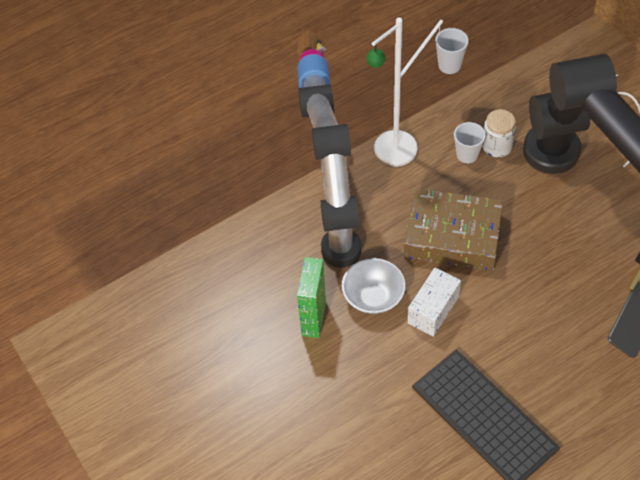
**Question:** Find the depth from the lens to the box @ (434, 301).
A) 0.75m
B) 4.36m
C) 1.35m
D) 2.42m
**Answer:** D

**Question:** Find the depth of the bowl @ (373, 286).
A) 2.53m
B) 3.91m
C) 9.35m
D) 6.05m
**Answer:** A

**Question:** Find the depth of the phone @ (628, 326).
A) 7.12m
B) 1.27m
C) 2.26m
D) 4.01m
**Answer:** C

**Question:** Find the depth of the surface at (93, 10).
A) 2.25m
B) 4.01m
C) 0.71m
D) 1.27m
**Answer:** B

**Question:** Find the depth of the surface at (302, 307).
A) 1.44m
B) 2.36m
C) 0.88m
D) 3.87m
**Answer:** B

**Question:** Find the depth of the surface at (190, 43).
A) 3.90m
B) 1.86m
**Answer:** A

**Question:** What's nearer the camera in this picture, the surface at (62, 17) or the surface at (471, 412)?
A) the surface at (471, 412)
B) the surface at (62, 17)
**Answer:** A

